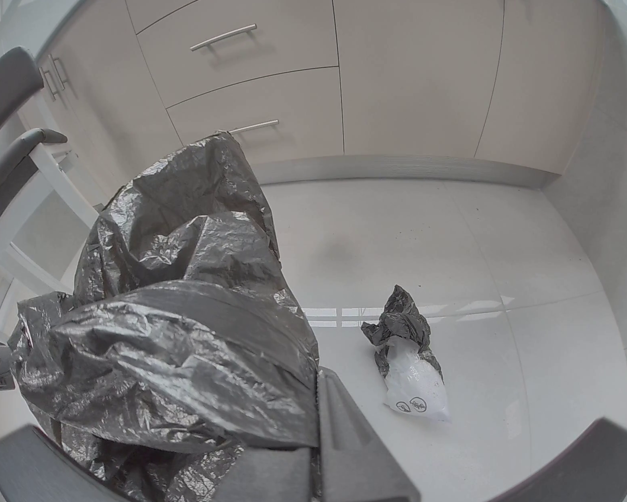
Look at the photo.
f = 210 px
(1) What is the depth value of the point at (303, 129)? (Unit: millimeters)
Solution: Around 479 millimeters.
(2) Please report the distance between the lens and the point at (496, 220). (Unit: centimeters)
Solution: Around 47.2 centimeters.
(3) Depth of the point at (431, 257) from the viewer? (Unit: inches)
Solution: Around 16.9 inches.
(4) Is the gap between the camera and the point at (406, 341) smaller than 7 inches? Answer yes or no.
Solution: No.
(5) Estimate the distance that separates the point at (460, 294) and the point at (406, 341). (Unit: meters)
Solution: Around 0.188 meters.
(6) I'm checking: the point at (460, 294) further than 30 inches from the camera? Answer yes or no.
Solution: No.
